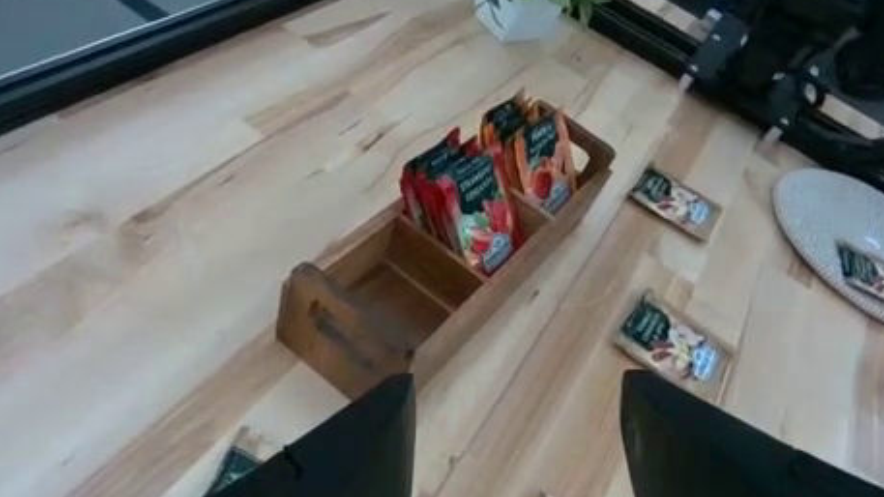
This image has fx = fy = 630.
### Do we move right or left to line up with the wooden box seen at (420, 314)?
Left.

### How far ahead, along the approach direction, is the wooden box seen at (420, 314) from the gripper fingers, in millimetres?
About 247 mm.

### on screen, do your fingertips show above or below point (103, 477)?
Above.

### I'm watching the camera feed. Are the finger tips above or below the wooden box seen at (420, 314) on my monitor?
Below.

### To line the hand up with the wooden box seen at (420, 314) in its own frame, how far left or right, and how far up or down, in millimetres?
Left: 38 mm; down: 82 mm.

